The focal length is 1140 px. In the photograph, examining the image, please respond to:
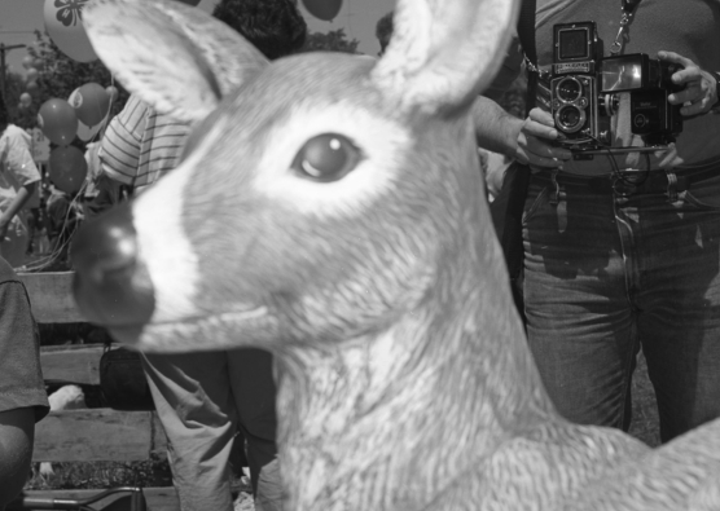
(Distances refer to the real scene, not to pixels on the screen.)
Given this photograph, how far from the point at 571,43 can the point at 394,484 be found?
0.94 meters

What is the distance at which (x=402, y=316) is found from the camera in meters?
0.71

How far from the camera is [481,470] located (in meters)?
0.70

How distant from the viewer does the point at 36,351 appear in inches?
62.2

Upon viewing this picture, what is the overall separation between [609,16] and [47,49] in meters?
29.9

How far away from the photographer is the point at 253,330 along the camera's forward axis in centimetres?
70

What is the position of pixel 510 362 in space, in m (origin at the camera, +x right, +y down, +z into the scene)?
(0.10, 0.07, 0.75)

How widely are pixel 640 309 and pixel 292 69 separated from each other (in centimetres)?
119

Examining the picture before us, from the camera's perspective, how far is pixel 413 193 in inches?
27.8

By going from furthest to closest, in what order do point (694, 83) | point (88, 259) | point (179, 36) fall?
point (694, 83) > point (179, 36) > point (88, 259)

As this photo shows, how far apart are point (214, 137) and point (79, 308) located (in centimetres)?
14

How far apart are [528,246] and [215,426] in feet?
4.51

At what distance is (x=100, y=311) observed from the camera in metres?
0.66

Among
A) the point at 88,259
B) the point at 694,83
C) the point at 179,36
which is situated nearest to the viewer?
the point at 88,259

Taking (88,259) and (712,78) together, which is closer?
(88,259)

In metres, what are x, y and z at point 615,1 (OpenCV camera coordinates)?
(0.40, -0.40, 1.75)

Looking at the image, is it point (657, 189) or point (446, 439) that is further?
point (657, 189)

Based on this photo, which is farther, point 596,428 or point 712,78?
point 712,78

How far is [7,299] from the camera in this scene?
5.08 ft

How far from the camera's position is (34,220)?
9.89 meters

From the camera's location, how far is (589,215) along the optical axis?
5.78 feet

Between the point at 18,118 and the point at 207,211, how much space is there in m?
31.6

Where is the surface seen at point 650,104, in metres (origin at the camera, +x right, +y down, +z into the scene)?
(0.42, -0.22, 1.62)
